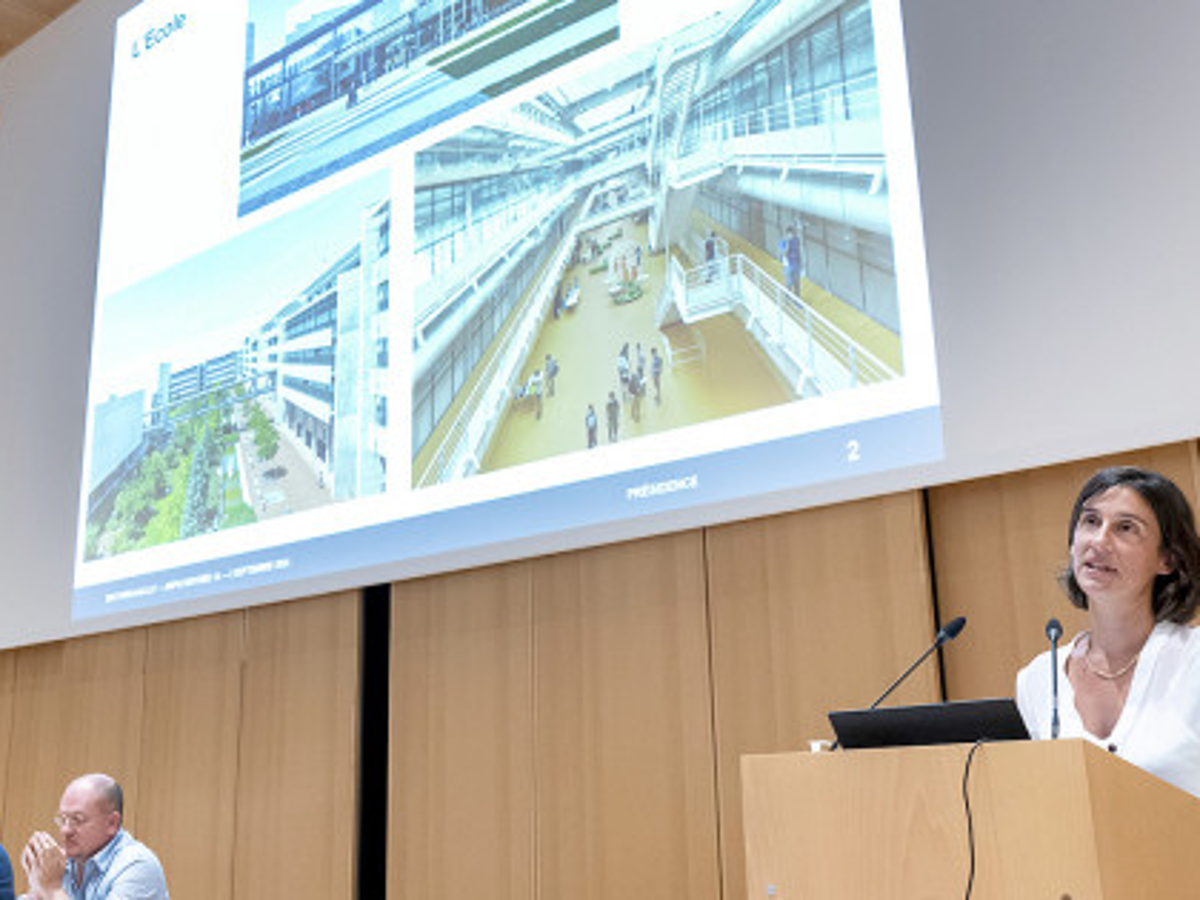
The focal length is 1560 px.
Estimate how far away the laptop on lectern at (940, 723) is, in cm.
190.1
